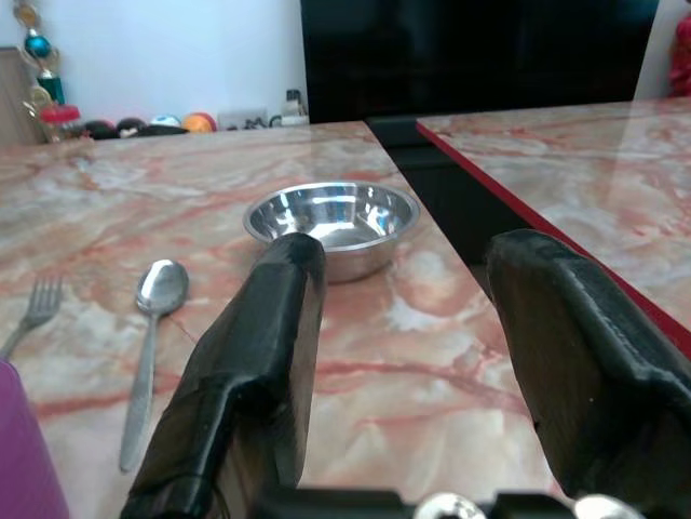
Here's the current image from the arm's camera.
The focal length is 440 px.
What's the depth of the surface at x=519, y=257 in this frame? Reply in plain English. Maybe 0.082 meters.
What's the depth of the surface at x=312, y=171 in this frame? Reply in plain English. Maybe 0.561 meters.
What's the depth of the surface at x=48, y=100 in this frame? Reply in plain English. Maybe 1.109 meters.
What's the depth of the surface at x=536, y=416 in this frame? Reply in plain English. Maybe 0.079 meters.
What's the depth of the surface at x=284, y=333 in this frame? Reply in plain English. Maybe 0.060 meters.
